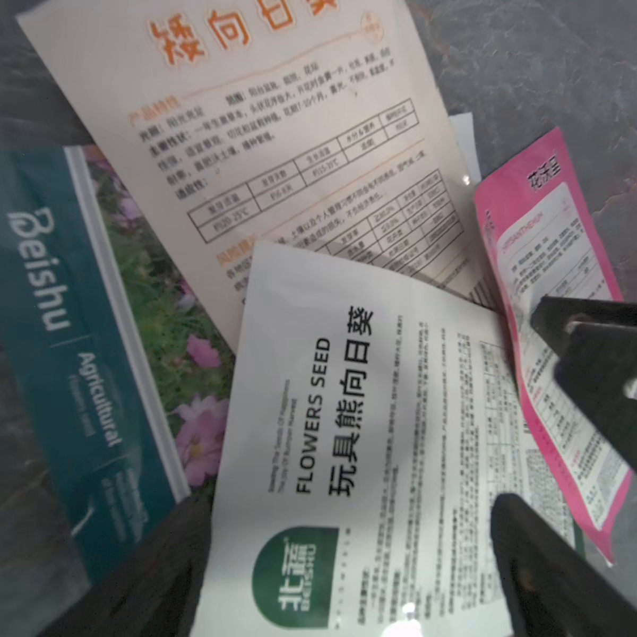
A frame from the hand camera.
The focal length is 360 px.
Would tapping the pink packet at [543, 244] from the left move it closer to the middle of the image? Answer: No
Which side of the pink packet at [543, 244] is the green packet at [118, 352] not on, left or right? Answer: Right
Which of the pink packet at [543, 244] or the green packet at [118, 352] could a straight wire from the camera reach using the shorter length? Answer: The green packet
